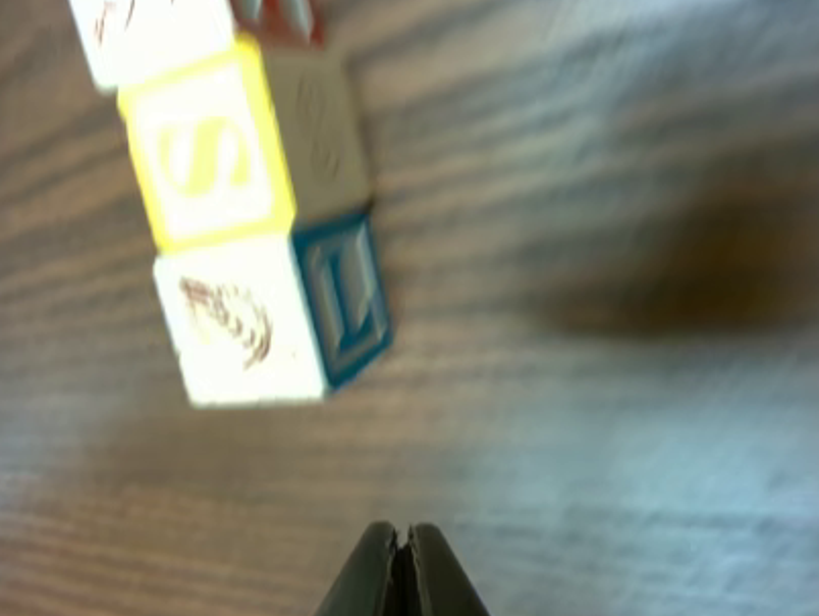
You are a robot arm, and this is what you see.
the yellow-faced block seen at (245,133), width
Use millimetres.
28mm

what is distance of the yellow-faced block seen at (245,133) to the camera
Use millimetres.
106mm

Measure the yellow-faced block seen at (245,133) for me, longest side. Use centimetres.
4.1cm

